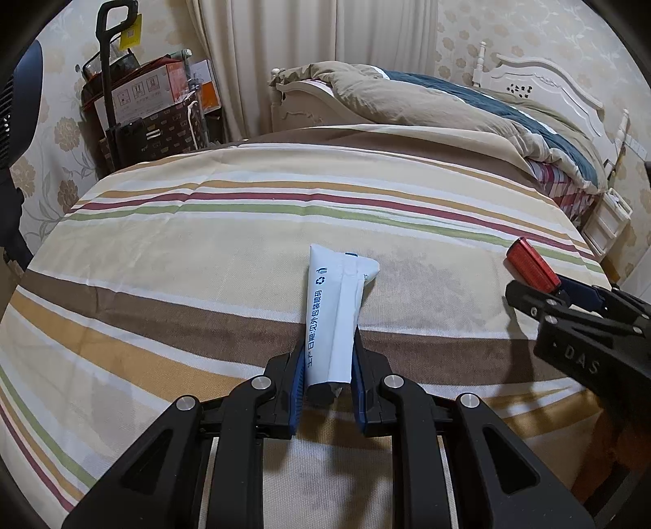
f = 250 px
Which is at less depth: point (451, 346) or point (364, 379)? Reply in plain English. Of point (451, 346) and point (364, 379), the lower depth value goes to point (364, 379).
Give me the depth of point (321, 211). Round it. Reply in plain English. The scene depth at point (321, 211) is 8 in.
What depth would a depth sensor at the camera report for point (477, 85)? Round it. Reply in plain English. The distance from the camera to point (477, 85) is 63 in.
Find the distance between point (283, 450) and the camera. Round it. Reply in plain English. In this image, the depth of point (283, 450) is roughly 4 in.
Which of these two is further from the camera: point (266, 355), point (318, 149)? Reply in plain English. Comparing point (318, 149) and point (266, 355), the more distant object is point (318, 149).
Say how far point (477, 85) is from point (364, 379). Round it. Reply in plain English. Point (477, 85) and point (364, 379) sit about 112 in from each other.
